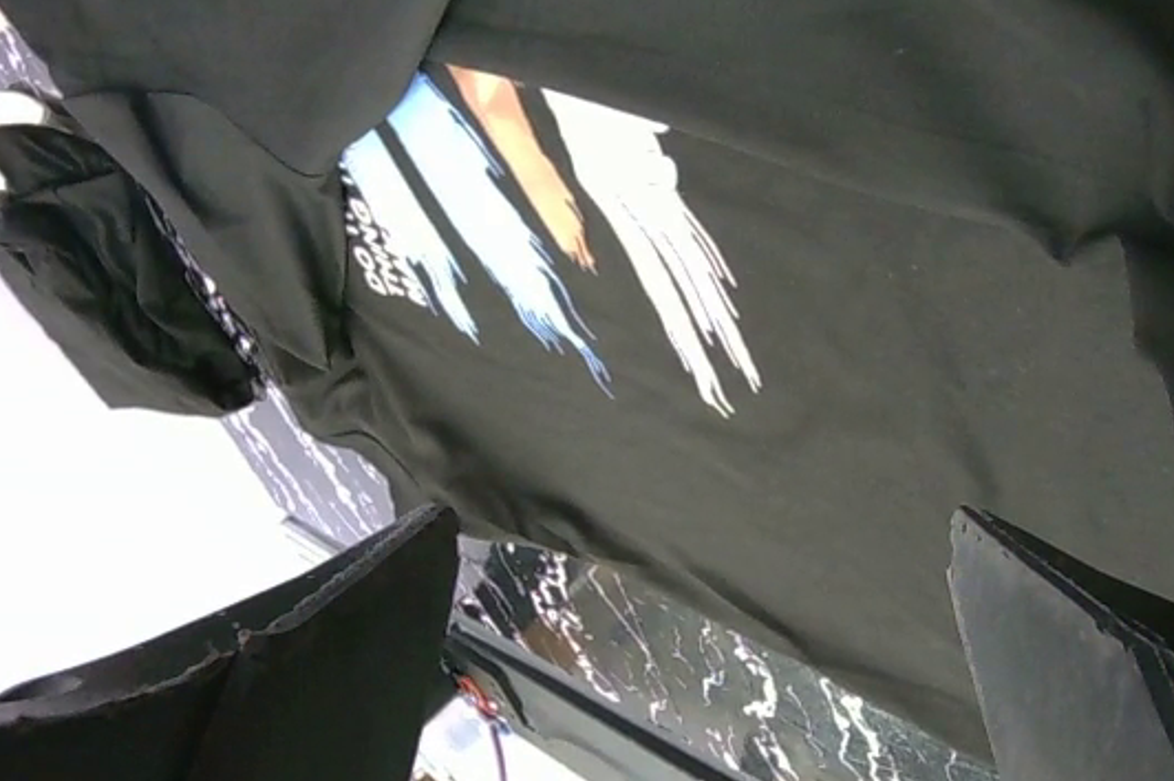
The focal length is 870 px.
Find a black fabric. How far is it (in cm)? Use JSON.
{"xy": [84, 257], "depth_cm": 59.4}
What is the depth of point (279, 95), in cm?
34.8
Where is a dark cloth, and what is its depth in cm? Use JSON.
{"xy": [1031, 153], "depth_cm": 17.7}
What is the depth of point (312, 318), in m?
0.440
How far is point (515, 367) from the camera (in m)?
0.373
